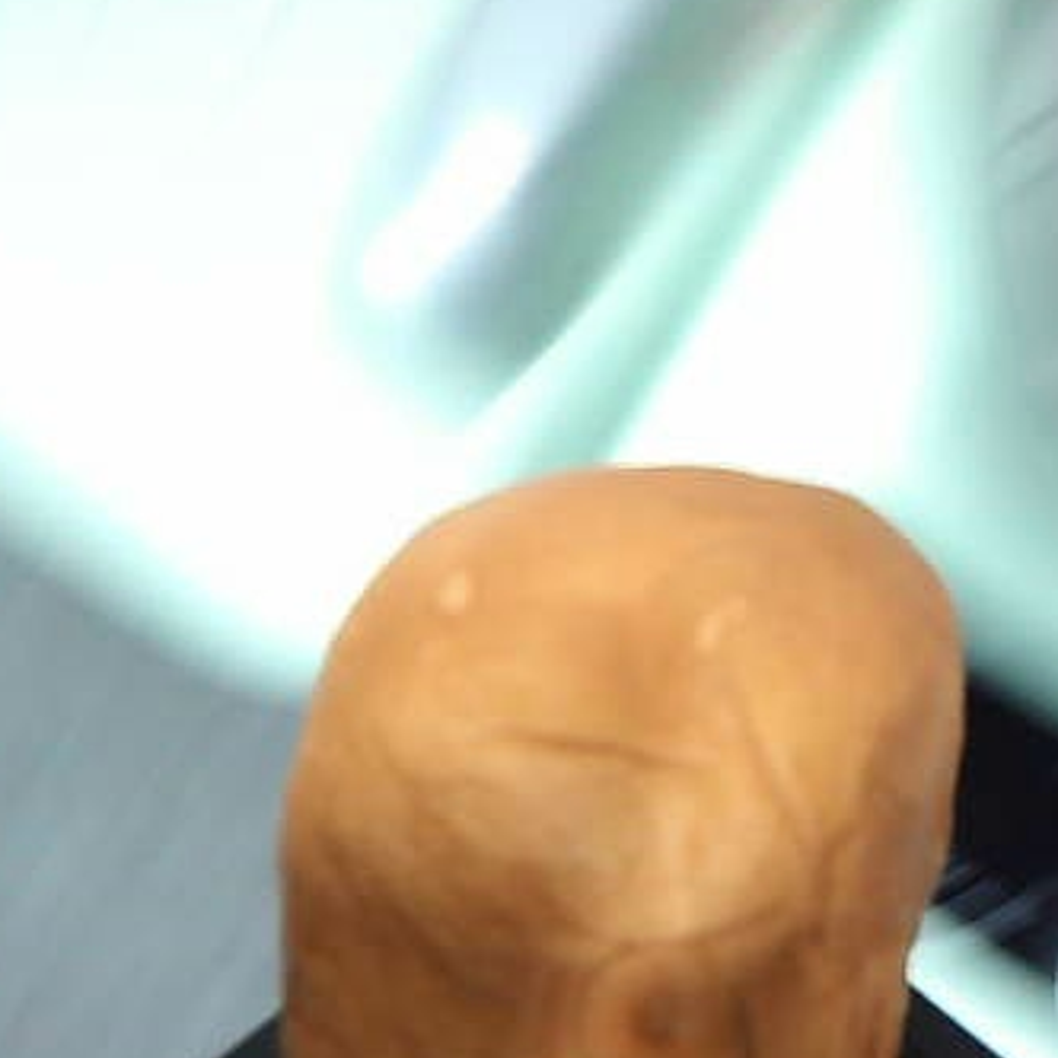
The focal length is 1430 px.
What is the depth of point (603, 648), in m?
0.088
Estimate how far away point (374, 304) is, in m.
0.219
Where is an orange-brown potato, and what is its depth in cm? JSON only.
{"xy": [626, 772], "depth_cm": 8.6}
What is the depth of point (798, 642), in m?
0.088
